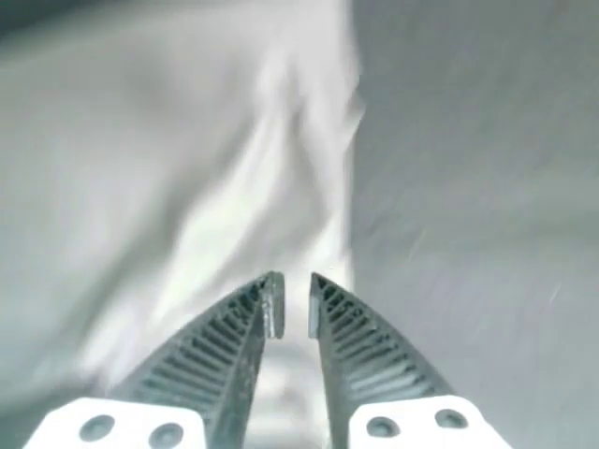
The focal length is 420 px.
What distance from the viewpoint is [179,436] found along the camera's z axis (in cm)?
7.3

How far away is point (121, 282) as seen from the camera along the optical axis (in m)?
0.230

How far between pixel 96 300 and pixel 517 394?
0.250 metres

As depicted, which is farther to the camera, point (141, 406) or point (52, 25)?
point (52, 25)

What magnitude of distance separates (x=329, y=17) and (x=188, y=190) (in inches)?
4.28

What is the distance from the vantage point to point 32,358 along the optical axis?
241 mm

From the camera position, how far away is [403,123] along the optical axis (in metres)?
0.212

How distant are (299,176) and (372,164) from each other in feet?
0.124

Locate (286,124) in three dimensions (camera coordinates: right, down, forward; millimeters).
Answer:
(-11, -50, 210)

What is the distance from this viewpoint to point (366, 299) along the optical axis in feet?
0.774

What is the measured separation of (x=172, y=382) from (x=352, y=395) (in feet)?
0.119

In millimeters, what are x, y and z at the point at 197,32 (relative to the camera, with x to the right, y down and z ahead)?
(-52, -90, 198)

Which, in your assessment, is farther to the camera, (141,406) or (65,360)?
(65,360)

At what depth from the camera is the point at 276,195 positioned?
0.717 feet

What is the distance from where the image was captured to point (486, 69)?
0.681 ft

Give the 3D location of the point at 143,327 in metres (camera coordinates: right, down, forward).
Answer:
(-0.092, 0.058, 0.237)

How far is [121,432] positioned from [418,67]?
19.5cm

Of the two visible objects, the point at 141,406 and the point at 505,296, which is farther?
the point at 505,296

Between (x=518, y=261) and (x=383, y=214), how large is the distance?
0.081 metres

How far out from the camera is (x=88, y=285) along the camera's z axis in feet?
0.755

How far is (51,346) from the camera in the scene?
23.9 centimetres
